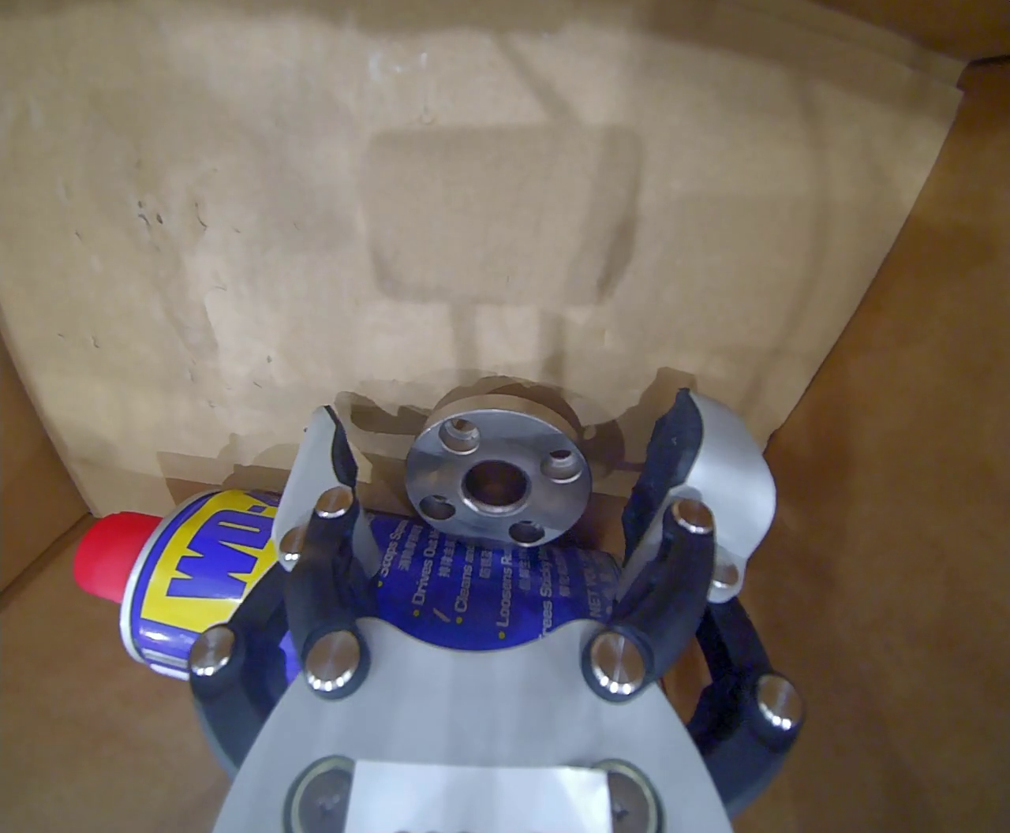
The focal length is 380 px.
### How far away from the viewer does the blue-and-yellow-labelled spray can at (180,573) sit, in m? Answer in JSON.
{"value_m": 0.108}

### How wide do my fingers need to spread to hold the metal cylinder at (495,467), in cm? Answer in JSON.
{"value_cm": 5.4}

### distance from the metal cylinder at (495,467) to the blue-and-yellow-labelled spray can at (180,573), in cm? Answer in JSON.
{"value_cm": 10.0}

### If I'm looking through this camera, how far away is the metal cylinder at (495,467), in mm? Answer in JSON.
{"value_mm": 116}

